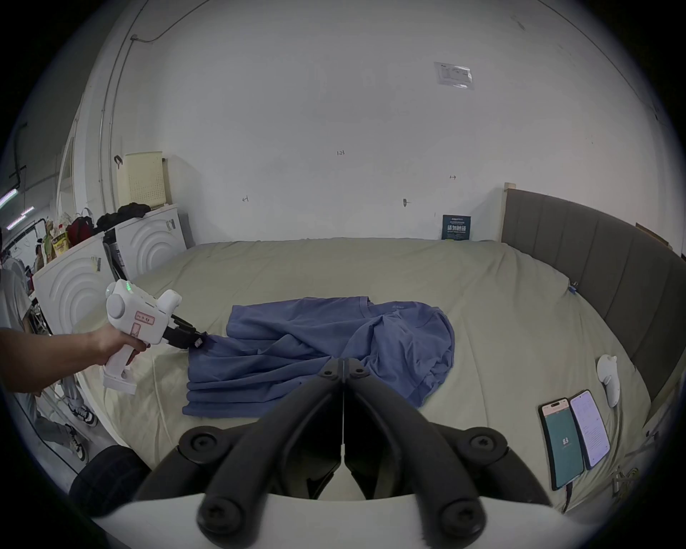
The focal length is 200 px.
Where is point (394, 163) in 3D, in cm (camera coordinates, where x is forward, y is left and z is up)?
(96.8, -27.8, 60.2)

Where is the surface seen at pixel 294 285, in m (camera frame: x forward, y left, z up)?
(0.618, 0.152, -0.034)

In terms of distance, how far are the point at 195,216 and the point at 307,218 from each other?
3.221 ft

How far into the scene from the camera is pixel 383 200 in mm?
1070

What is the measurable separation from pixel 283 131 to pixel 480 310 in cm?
127.6

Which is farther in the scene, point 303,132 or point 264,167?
point 264,167

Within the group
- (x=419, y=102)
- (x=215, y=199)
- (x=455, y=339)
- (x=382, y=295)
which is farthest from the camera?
(x=215, y=199)

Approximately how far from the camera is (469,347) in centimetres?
33.8

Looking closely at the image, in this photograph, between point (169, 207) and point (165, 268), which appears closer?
point (165, 268)

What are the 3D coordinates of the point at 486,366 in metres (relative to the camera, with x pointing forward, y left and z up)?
(0.290, -0.266, -0.169)

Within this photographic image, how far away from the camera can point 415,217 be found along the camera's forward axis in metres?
1.08

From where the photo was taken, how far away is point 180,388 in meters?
0.26

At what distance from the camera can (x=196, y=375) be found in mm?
266

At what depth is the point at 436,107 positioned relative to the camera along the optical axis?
779mm

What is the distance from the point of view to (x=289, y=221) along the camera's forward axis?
1.21 meters

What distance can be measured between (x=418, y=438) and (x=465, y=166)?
1256mm

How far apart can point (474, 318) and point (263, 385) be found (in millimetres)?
462

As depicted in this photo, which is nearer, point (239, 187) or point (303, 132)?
point (303, 132)

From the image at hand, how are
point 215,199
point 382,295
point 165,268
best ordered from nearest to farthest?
1. point 382,295
2. point 165,268
3. point 215,199

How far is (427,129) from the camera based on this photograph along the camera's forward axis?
849 millimetres

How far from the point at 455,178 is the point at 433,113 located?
389 millimetres

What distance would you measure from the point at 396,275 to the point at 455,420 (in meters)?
0.47

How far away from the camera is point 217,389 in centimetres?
26.1
